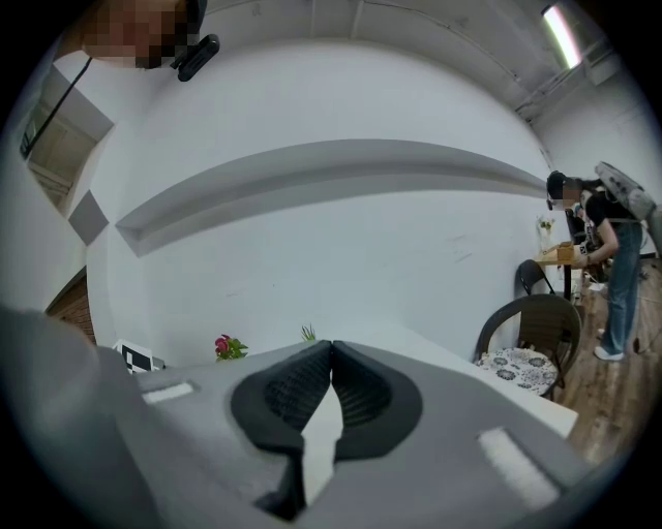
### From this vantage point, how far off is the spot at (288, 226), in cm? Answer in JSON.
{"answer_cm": 59.0}

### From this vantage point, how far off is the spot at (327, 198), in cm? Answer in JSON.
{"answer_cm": 61.5}

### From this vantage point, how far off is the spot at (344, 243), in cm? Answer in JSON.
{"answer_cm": 61.0}

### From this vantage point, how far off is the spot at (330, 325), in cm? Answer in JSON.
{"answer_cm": 58.4}

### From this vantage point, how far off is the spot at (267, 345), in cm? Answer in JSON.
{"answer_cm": 55.1}

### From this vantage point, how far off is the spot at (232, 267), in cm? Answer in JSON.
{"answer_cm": 55.5}

